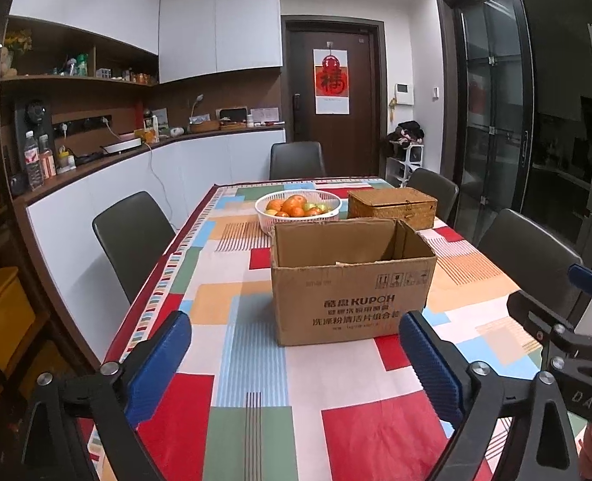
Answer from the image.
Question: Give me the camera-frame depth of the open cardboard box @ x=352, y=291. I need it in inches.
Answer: 13.7 inches

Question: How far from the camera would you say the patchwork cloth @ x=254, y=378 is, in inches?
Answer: 13.5 inches

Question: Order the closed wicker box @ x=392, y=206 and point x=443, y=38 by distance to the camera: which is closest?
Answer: the closed wicker box @ x=392, y=206

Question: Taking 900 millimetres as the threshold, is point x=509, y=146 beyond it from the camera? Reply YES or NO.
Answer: YES

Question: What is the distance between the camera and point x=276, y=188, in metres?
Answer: 1.205 metres

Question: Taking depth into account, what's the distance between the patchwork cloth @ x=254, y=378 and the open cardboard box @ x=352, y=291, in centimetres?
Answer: 18.6 centimetres

